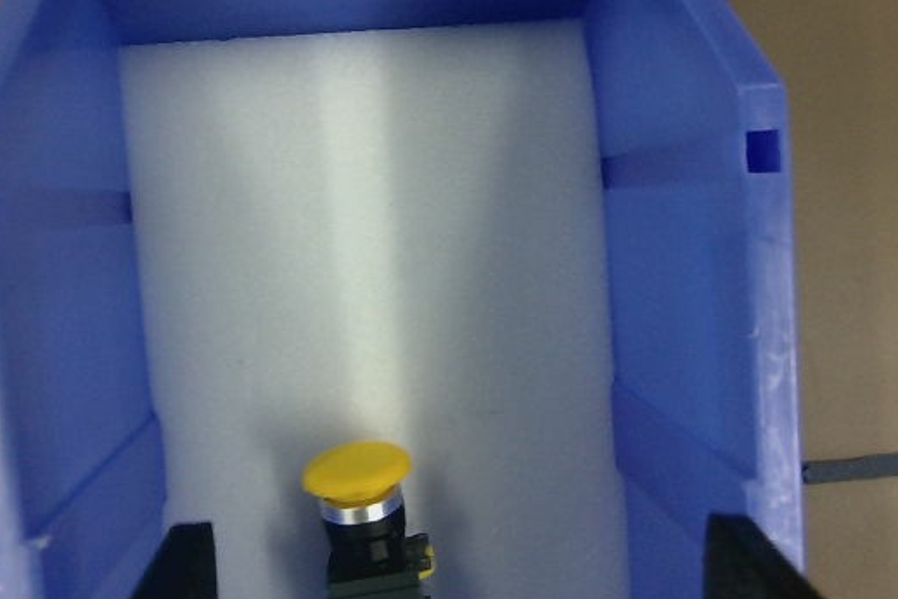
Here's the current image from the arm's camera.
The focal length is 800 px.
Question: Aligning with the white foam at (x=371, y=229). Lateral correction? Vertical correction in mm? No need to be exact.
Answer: 22 mm left, 49 mm up.

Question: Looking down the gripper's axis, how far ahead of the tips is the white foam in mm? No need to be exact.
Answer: Approx. 145 mm.

